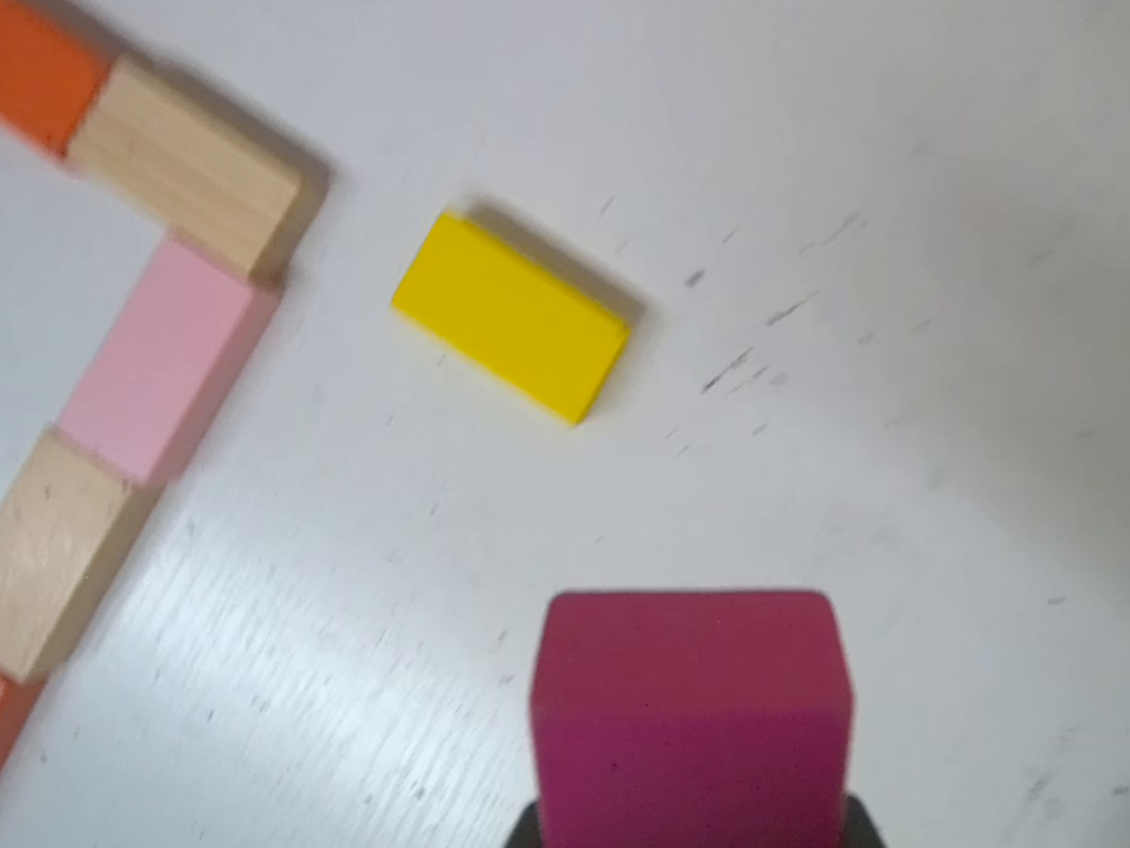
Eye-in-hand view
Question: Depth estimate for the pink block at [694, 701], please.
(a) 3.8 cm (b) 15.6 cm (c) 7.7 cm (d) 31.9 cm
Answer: c

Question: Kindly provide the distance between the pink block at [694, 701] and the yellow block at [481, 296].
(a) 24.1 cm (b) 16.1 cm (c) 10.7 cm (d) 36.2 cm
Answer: b

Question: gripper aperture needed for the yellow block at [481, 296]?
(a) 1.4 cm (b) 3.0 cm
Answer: b

